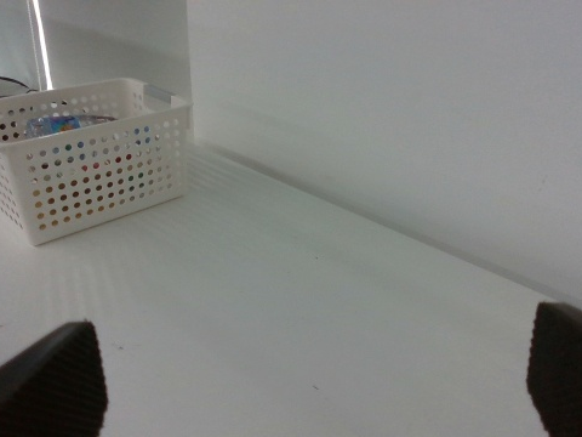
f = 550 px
Compute the depth of point x=347, y=239 in camera coordinates. 74.7 cm
What distance is there between point x=252, y=171 and point x=347, y=239? 26.9 cm
Please tell me the depth of the dustbin at pixel x=91, y=170 as seen from the camera. 71.8 cm
how far is it the dustbin at pixel x=91, y=170 to point x=525, y=272 57.8 cm
How far away does point x=424, y=90 sit from the point where this was shot? 71.6 cm
Distance from point x=353, y=105 to point x=424, y=90? 11.6 cm
